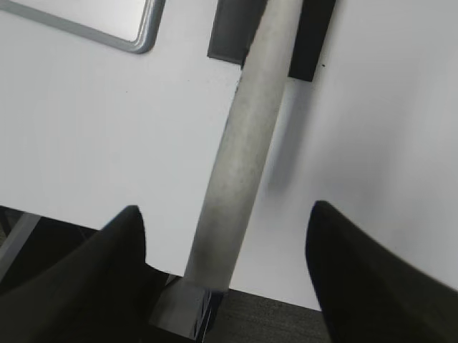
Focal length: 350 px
Relative to where the handle seen at (240, 153) is, is the stand seen at (236, 28) closer to the lens or farther from it?
farther

To end up at the board seen at (135, 39), should the stand seen at (236, 28) be nudged left or right?
left

left or right: which way does the handle seen at (240, 153) go to reach the board seen at (135, 39)?
left

Picture-wise, does getting the handle seen at (240, 153) to the stand seen at (236, 28) require moving it down or up?
up

